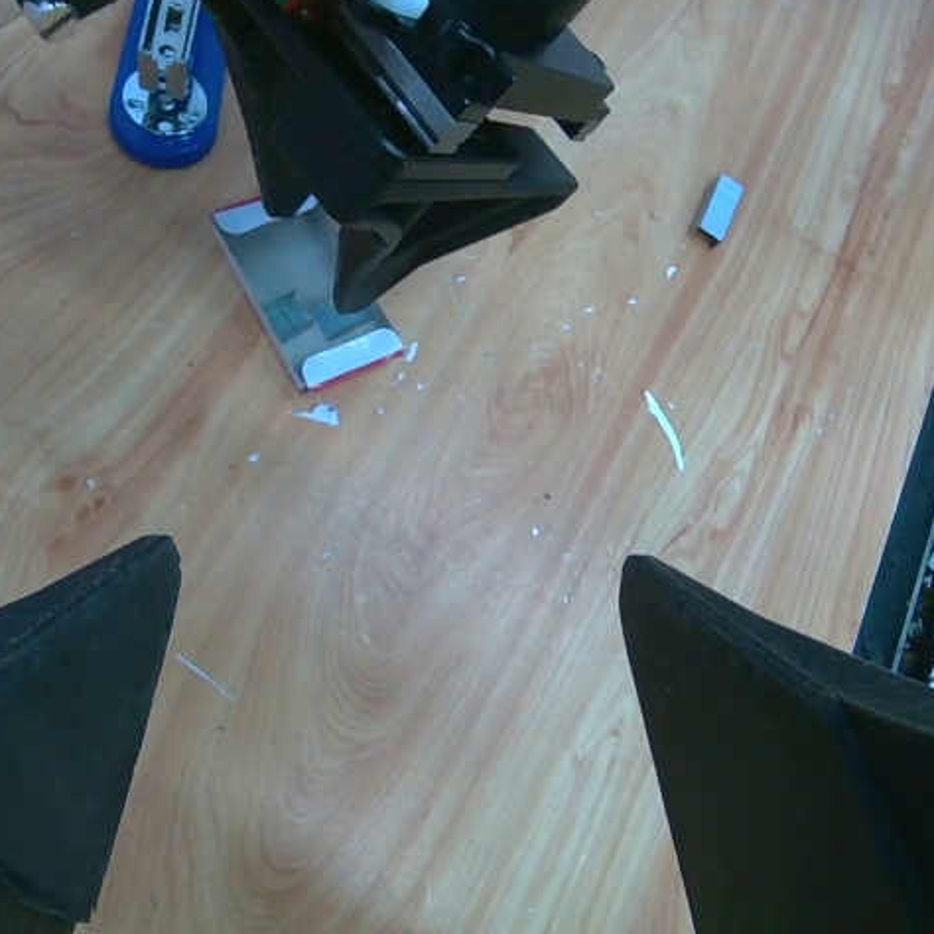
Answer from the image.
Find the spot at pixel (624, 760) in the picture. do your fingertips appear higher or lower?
higher
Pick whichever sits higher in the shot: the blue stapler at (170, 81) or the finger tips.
the blue stapler at (170, 81)
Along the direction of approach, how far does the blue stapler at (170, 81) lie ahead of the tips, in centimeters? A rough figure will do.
18
